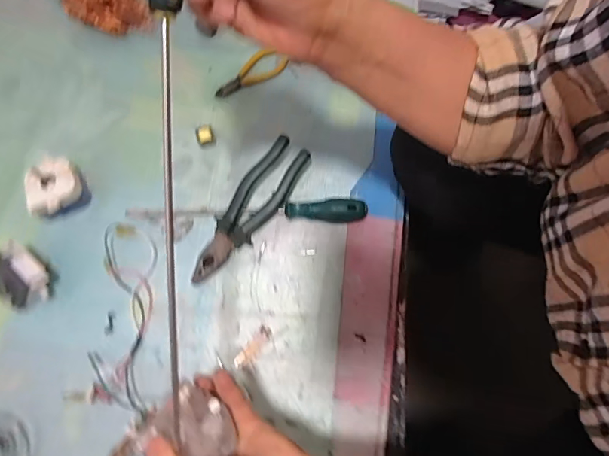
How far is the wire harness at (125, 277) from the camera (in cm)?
47.6
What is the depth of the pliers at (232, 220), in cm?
50.0
